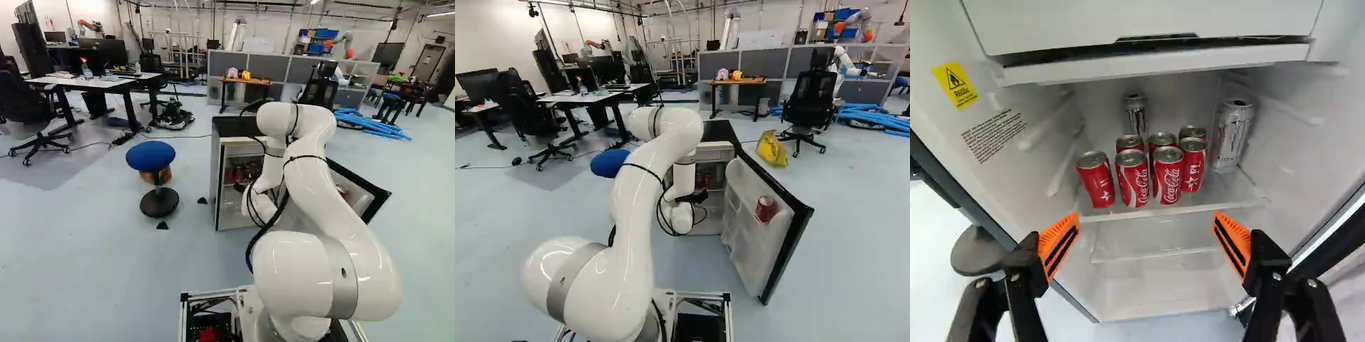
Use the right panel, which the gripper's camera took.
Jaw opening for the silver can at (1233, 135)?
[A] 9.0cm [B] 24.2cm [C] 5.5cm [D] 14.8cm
[C] 5.5cm
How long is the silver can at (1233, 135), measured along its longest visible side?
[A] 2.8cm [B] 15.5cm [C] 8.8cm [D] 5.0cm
[B] 15.5cm
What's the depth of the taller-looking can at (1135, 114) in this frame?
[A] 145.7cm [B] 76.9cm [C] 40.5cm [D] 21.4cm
[C] 40.5cm
